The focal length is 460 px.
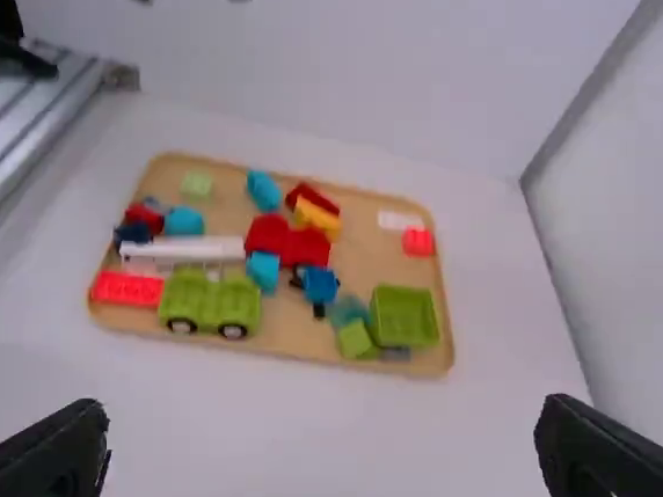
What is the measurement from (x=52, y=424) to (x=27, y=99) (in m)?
0.628

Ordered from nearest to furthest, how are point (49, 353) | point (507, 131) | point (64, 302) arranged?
point (49, 353) → point (64, 302) → point (507, 131)

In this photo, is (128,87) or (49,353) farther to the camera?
(128,87)

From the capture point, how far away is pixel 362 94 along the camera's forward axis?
0.677m

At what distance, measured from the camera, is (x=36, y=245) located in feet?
1.520

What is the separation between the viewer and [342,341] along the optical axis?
1.496 ft

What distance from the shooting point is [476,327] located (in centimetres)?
53.7

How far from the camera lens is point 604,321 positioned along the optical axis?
1.807 feet

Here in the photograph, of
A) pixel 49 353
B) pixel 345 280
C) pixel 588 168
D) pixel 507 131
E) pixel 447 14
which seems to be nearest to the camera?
pixel 49 353

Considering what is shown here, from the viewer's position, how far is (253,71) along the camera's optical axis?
660mm

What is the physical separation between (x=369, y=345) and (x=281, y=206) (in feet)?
0.741

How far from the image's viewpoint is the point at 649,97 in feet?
1.833

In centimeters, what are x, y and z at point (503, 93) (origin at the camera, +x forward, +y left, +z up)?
(66.5, -24.9, 22.5)

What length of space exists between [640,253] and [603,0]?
318mm

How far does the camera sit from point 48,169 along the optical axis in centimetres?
53.5

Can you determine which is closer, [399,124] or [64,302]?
[64,302]

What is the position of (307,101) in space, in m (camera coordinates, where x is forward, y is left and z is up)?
(0.688, 0.036, 0.222)

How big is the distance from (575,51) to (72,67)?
2.264ft

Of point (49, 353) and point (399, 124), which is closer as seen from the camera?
point (49, 353)

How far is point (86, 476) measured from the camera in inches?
3.39

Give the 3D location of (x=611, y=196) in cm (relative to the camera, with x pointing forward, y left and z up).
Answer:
(58.7, -35.9, 6.7)

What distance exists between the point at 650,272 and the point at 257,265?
42.9cm

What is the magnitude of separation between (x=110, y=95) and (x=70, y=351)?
0.424 meters
